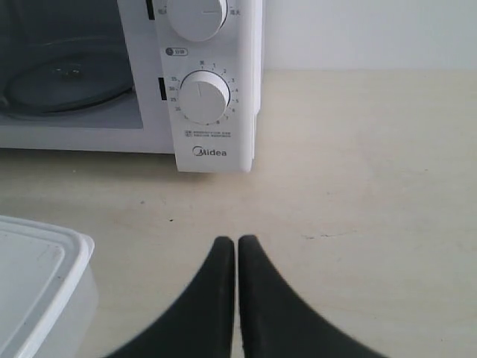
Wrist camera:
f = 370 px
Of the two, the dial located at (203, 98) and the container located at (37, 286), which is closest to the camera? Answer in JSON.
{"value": "container"}
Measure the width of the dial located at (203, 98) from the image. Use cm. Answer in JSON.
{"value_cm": 4.3}
